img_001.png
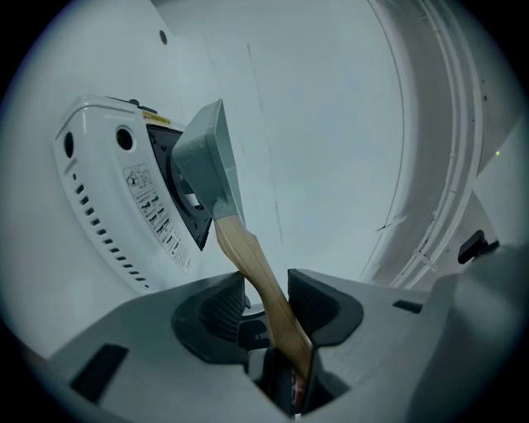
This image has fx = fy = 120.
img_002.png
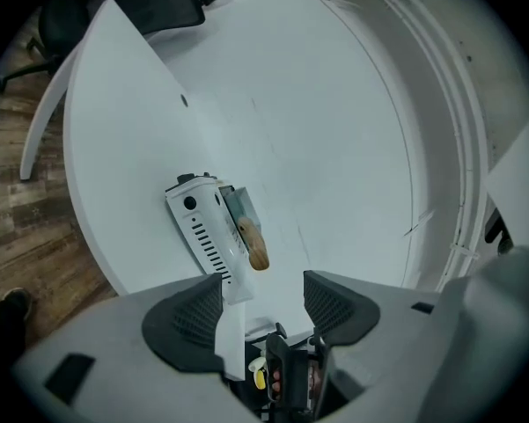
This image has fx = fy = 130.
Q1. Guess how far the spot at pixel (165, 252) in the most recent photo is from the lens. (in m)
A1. around 0.170 m

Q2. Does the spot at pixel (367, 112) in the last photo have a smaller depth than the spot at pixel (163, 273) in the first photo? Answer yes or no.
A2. no

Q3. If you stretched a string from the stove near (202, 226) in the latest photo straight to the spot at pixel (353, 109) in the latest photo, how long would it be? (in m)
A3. around 0.996 m

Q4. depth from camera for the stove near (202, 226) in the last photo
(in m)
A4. around 0.217 m

